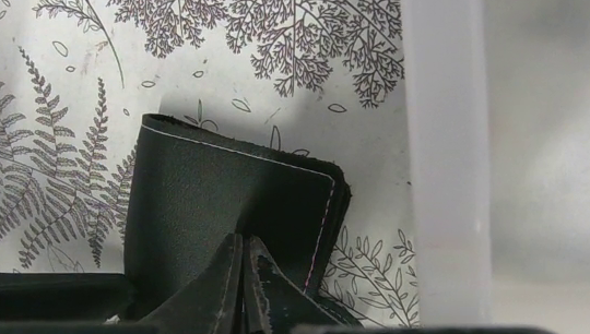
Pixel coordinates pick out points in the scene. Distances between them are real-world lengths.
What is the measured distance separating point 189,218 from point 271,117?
0.044 m

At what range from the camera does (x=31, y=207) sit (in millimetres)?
198

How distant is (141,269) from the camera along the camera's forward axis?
0.171 m

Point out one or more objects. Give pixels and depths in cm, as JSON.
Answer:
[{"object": "holder", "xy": [193, 185], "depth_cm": 15.3}]

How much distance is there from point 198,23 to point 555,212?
124mm

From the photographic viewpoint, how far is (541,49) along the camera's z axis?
0.434 ft

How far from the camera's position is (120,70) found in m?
0.173

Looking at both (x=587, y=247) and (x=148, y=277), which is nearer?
(x=587, y=247)

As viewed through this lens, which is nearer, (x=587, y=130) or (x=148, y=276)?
(x=587, y=130)

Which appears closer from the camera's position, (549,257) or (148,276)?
(549,257)

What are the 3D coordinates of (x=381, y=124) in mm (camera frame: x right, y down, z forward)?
(26, -13, 148)

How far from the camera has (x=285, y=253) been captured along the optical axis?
0.148 meters

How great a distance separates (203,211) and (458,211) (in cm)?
10.0

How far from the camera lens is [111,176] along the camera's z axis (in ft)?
0.597

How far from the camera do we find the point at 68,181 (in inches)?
7.45

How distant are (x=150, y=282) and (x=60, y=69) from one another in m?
0.092

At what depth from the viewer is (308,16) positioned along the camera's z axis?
0.150 metres

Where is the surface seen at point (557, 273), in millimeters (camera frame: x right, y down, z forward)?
(73, 30, 139)
